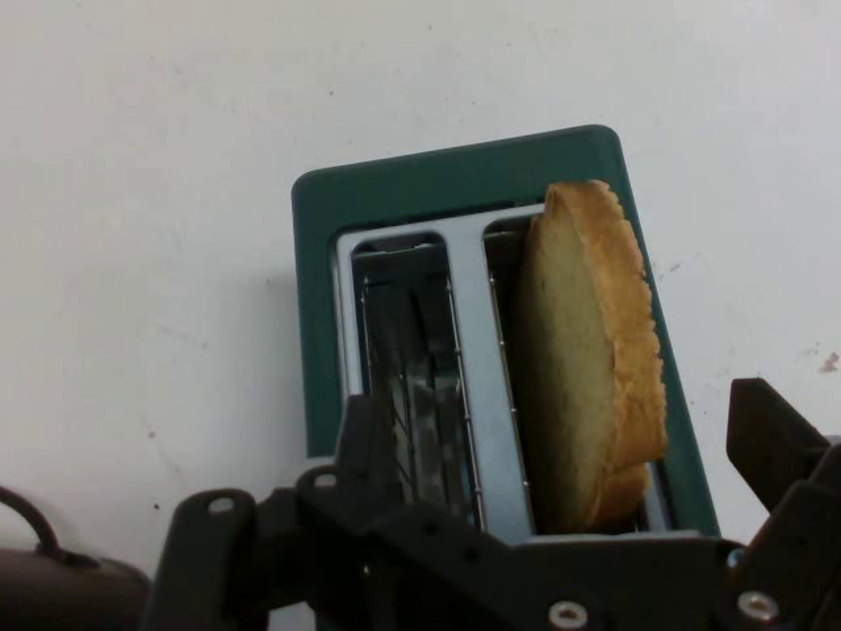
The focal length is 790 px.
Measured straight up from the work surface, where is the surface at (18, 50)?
0.0 centimetres
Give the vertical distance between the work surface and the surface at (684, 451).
15.4 centimetres
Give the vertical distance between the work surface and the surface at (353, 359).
15.4 centimetres
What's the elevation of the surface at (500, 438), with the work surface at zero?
15.7 centimetres
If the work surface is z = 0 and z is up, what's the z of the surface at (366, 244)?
15.8 centimetres
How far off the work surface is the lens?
40.5 centimetres
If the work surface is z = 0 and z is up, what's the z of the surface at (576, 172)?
16.2 centimetres
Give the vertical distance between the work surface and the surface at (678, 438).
15.5 centimetres
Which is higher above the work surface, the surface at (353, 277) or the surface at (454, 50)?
the surface at (353, 277)
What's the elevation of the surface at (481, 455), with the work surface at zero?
15.7 centimetres
